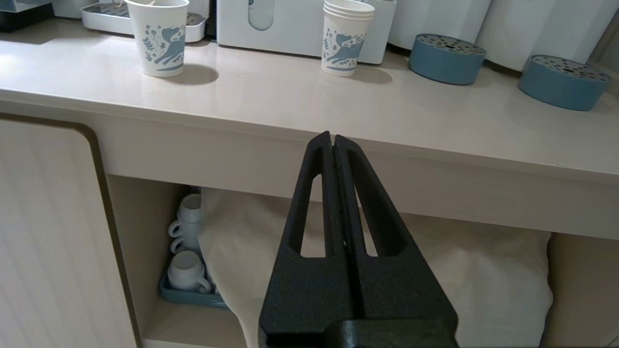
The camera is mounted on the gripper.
- Find the white cloth near (487, 260) in the image. Is the paper cup near (344, 28) to the right or left of it?
- left
- In this gripper camera view, is the paper cup near (344, 28) too wide to fit between fingers that open to 0.1 m? (Y/N)
- N
- Which direction on screen, down or up, brings the white cloth near (487, 260) to the paper cup near (344, 28)?
- up
